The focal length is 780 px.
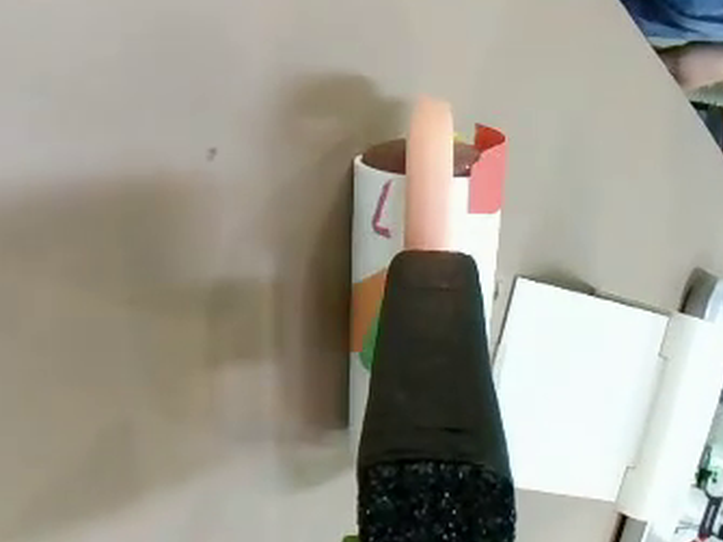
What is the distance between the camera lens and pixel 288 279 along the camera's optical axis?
0.759 feet

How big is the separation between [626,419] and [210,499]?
9.21 inches

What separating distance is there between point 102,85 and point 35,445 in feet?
0.274

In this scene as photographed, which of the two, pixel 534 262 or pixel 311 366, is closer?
pixel 311 366

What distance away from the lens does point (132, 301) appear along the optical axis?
7.28 inches

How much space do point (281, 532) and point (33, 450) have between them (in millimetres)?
114

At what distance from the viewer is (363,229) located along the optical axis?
0.770ft

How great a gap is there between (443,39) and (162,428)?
0.535 feet

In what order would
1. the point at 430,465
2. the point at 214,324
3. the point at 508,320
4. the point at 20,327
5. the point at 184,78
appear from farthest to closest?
1. the point at 508,320
2. the point at 214,324
3. the point at 184,78
4. the point at 20,327
5. the point at 430,465

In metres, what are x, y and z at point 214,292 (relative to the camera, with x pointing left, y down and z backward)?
(0.039, 0.006, -0.207)

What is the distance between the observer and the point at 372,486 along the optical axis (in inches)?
3.90

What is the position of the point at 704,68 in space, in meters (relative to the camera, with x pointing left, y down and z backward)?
(-0.363, -0.220, -0.763)

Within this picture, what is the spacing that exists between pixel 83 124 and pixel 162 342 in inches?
2.41

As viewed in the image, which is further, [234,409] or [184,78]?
[234,409]

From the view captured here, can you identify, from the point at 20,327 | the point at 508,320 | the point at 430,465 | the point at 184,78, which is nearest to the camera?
the point at 430,465

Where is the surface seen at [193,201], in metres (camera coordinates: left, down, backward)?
(0.042, -0.018, -0.194)

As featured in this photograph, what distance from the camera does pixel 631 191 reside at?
49.3cm

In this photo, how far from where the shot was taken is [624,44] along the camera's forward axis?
0.426 meters

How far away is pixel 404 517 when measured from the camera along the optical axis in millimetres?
99

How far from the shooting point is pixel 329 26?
8.63 inches

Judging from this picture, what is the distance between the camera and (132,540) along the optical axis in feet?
0.659

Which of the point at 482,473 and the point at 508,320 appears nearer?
the point at 482,473

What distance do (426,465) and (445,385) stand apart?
0.071 ft
